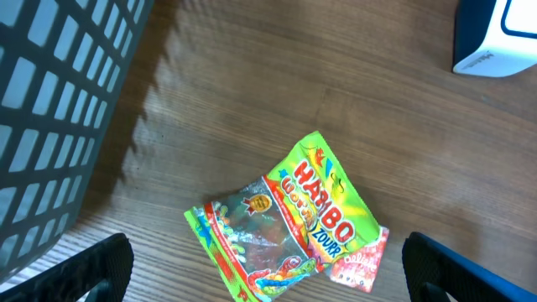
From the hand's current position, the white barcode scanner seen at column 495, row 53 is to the right.
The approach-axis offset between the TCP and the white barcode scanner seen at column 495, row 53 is 10.0 in.
